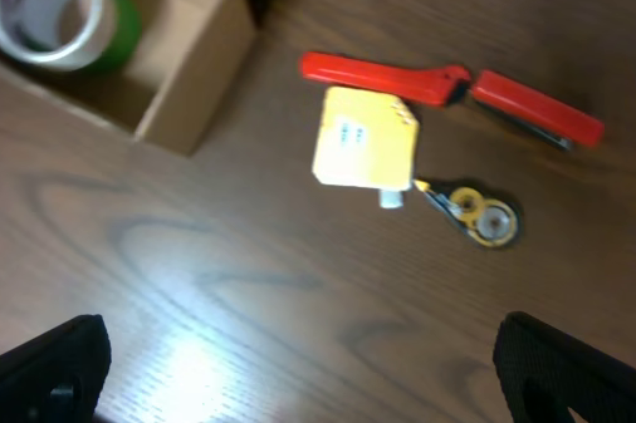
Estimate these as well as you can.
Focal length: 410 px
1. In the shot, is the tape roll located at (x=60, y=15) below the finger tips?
No.
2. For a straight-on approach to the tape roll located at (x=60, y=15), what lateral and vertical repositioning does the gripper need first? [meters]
Left by 0.231 meters, then up by 0.067 meters.
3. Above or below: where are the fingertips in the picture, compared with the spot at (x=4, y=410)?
Above.
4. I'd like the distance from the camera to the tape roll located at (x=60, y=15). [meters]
0.387 meters.
